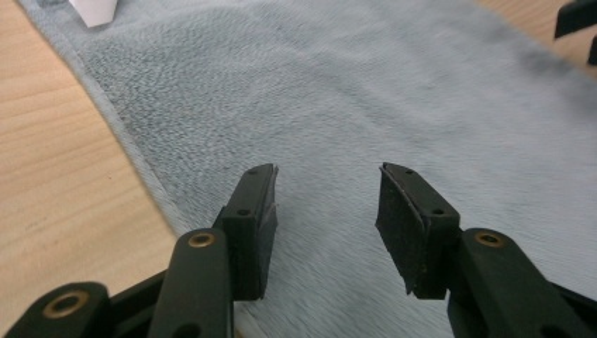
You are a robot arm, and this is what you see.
pixel (378, 203) range from camera	0.15 metres
distance from camera to pixel (80, 235)	0.12 metres
less depth (pixel (241, 288) vs pixel (86, 41))	pixel (241, 288)
distance from camera to pixel (269, 140)	0.16 metres
3D dist pixel (497, 64) to pixel (378, 203)	0.20 metres
